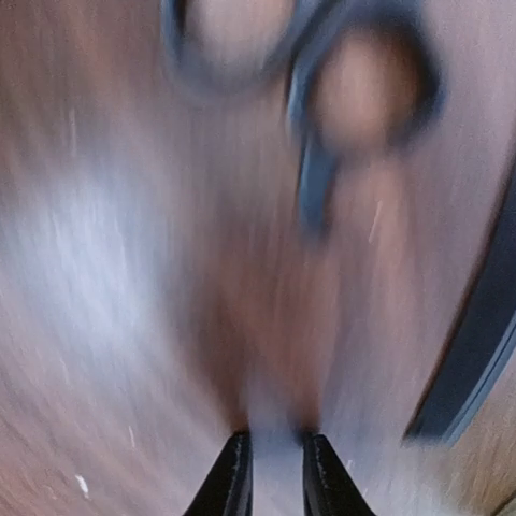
1. L/R offset to the scissors from the tips?
Probably 6 millimetres to the right.
2. How far should the fingers shift up or down, in the wrist frame, to be in line with the scissors?
101 millimetres up in the tool frame.
3. Tell me the distance between the camera and the scissors.
Looks like 54 millimetres.
